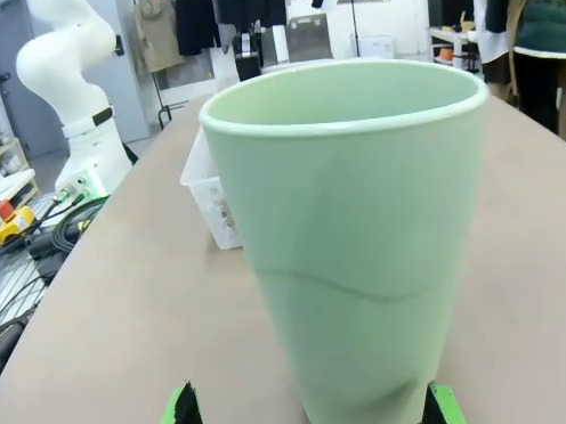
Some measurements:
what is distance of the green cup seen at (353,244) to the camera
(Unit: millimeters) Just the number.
107
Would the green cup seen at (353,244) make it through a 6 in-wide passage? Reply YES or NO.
YES.
